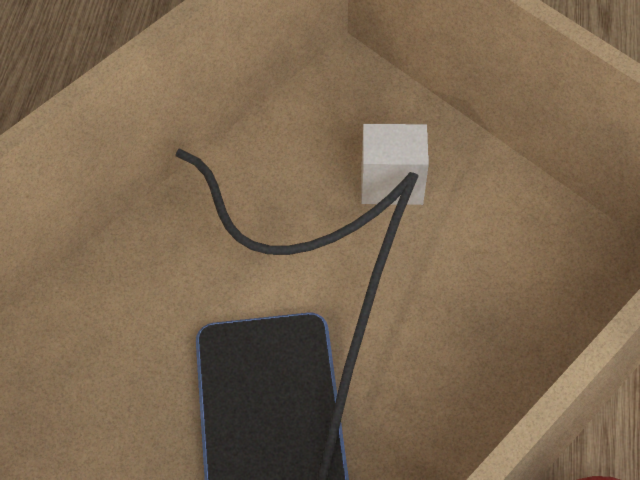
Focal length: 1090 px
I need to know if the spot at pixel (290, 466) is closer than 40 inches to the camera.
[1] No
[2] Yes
[2]
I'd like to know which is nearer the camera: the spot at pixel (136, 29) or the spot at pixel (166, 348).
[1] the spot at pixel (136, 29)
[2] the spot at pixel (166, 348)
[2]
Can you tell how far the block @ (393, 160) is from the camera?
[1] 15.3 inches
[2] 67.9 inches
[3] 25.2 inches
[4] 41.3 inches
[3]
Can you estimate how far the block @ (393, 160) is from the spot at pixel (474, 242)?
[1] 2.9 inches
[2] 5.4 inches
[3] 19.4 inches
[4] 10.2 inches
[1]
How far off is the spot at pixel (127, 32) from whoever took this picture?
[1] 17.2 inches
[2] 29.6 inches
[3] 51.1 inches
[2]
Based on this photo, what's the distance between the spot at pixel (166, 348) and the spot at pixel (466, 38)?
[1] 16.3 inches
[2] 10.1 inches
[2]
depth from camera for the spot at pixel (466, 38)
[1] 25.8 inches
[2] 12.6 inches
[1]
